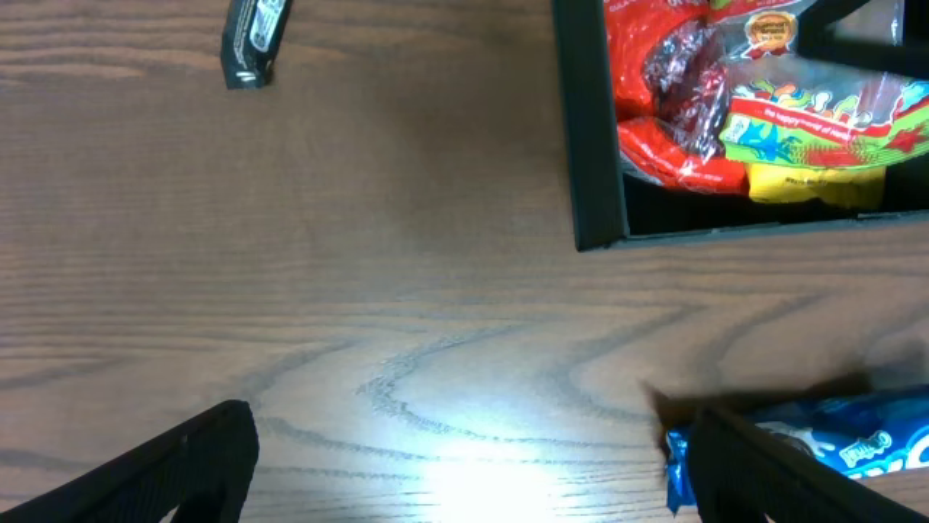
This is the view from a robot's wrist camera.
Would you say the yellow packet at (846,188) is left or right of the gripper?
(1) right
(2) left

1

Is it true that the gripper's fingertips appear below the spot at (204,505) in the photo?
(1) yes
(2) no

2

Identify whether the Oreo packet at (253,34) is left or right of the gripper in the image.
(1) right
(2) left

2

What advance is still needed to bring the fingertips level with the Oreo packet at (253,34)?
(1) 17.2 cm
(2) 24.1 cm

2

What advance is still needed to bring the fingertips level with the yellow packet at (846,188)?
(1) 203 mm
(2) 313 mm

1

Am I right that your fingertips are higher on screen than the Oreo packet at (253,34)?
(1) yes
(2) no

2

